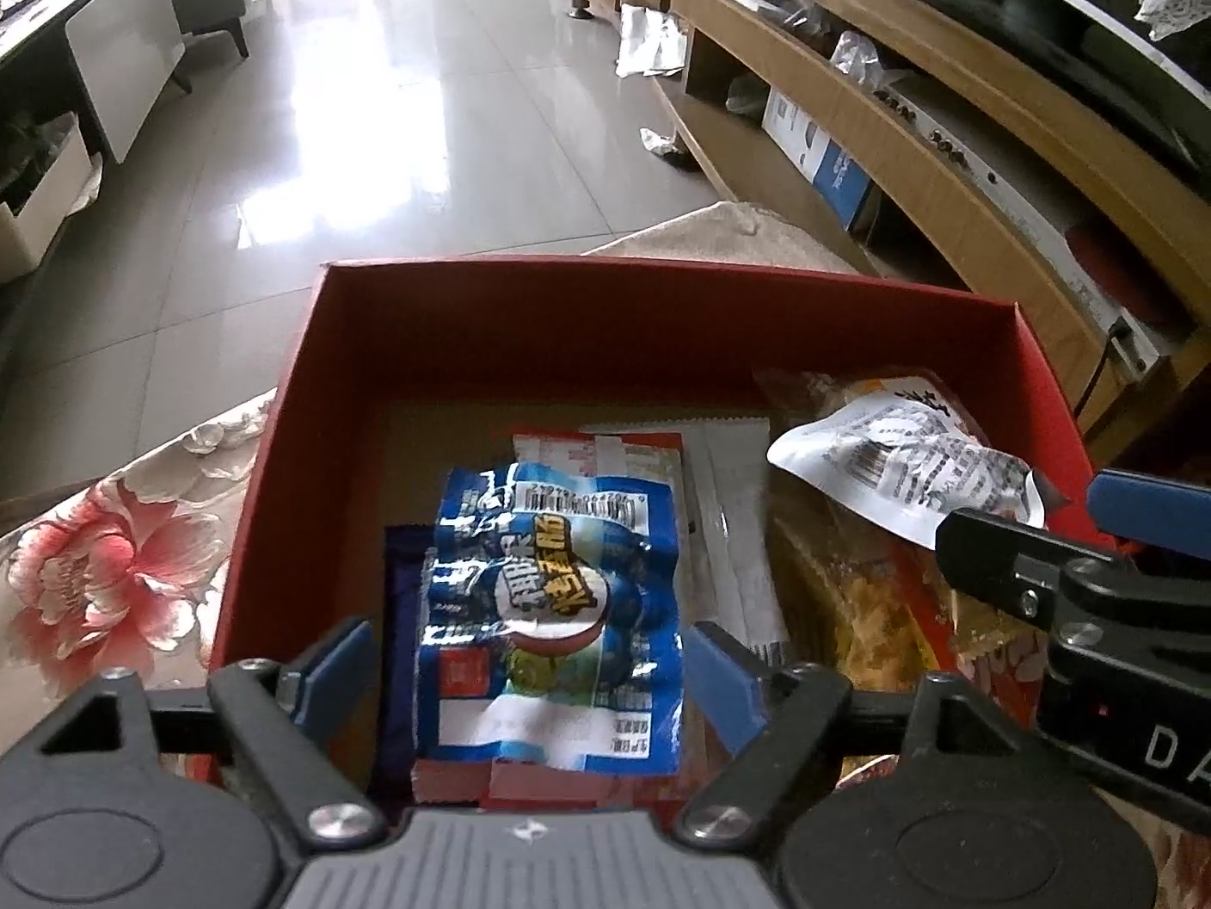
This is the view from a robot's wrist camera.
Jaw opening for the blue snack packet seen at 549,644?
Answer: approximately 2.6 in
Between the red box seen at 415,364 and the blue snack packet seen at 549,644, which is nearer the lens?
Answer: the blue snack packet
